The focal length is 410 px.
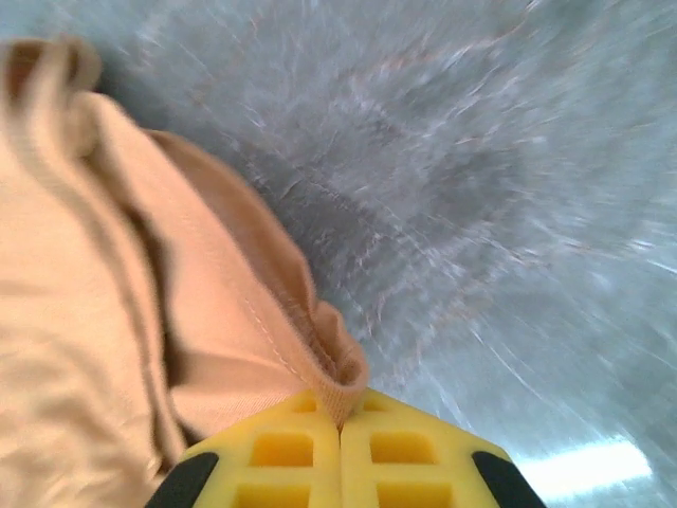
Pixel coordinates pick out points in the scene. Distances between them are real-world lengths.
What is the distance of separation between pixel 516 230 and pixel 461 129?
0.117ft

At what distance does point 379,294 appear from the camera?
143mm

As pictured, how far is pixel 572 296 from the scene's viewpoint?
0.413 feet

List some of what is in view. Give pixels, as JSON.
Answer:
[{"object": "t-shirt", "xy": [95, 318]}]

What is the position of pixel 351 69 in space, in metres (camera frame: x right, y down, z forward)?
(0.003, -0.059, 0.135)

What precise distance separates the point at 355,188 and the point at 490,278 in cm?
5.3

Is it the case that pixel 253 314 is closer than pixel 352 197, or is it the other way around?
pixel 253 314

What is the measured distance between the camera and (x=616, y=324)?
0.405ft

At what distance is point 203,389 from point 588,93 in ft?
0.486

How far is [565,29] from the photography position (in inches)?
4.57

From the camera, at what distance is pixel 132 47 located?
0.157 m

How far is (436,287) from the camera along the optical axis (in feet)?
0.451

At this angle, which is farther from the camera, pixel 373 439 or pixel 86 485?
pixel 86 485

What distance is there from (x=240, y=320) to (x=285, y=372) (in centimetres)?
2.0

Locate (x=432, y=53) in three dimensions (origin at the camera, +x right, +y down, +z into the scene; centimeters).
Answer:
(2.8, -6.1, 12.7)

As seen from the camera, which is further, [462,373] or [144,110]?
[144,110]

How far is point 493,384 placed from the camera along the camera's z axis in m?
0.137

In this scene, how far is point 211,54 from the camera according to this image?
149mm
